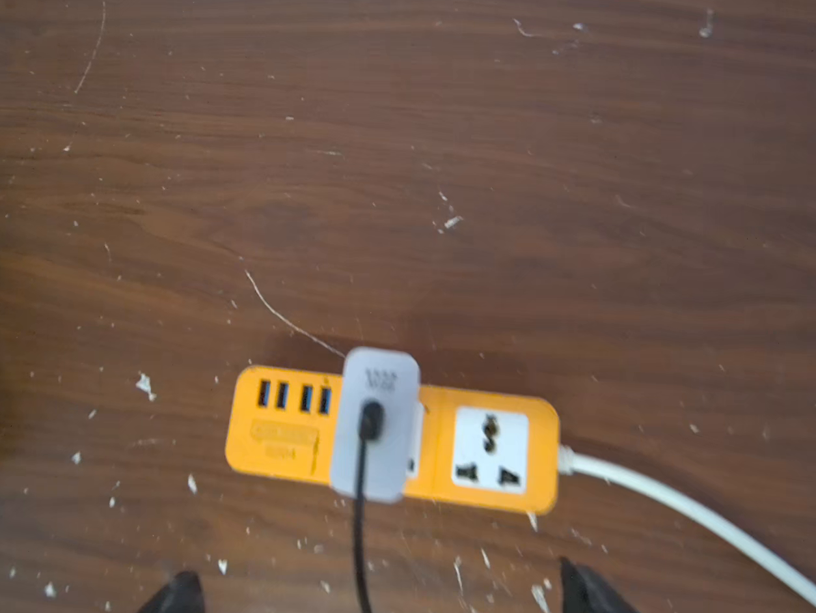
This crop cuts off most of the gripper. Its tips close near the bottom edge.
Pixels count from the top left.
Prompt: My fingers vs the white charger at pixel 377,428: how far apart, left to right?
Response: 0.1 inches to the left

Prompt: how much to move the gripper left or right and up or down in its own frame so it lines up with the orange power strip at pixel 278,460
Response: 2.0 inches to the left and 2.1 inches down

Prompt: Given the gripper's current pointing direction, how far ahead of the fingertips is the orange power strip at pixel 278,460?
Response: 4.2 inches

